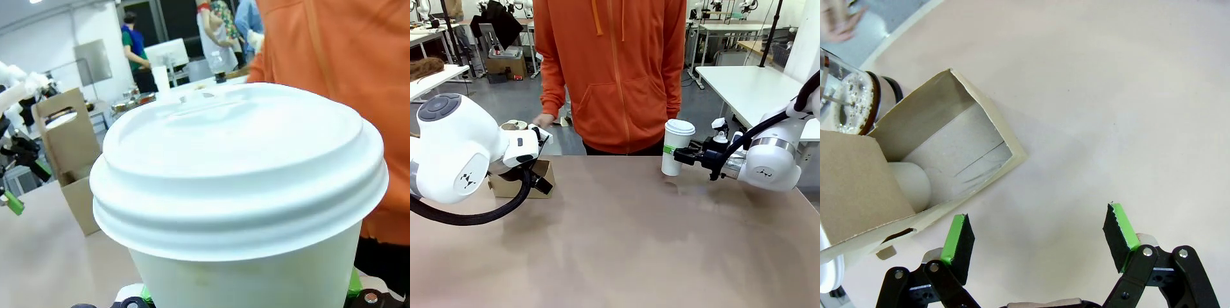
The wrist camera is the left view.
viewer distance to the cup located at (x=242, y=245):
0.065 m.
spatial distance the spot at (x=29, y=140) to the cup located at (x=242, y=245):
0.528 m.
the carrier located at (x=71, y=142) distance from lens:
0.536 m.
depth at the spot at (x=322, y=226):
0.066 m.
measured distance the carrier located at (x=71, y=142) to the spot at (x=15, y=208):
0.167 m.
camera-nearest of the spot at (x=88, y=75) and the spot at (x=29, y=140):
The spot at (x=29, y=140).
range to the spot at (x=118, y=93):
6.194 m.
